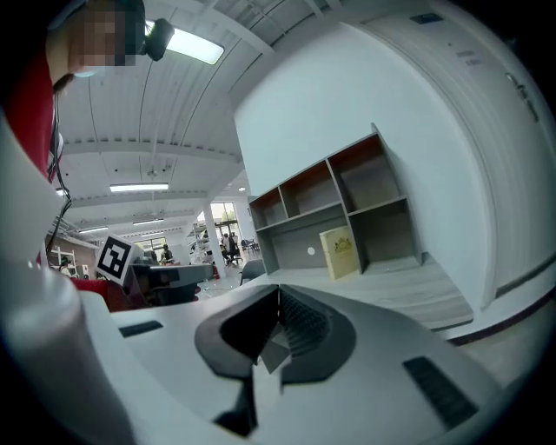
<question>Tell me how far it is between the book at <340, 252> and the spot at pixel <360, 135>. No need to be exact.</question>
<answer>About 59 centimeters.</answer>
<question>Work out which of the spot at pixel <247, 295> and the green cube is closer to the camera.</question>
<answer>Not in frame.</answer>
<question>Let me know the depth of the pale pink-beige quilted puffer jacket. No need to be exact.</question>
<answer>Not in frame.</answer>
<question>From the camera's viewpoint, is the spot at pixel <345, 180> closer in than the spot at pixel <194, 183>? Yes or no?</question>
<answer>Yes.</answer>
